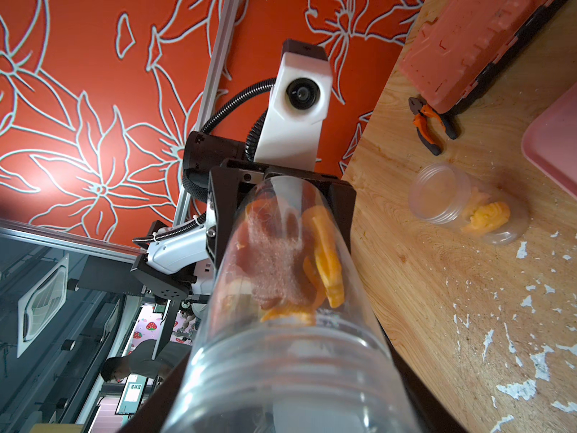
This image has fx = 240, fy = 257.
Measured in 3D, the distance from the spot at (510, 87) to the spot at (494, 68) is 3.4 centimetres.
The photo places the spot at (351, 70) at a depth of 65.2 centimetres.
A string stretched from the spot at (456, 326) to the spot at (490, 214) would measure 15.1 centimetres.
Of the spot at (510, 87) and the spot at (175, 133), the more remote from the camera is the spot at (175, 133).
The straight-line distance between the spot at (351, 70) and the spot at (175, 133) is 50.2 centimetres.
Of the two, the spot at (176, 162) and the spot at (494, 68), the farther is the spot at (176, 162).
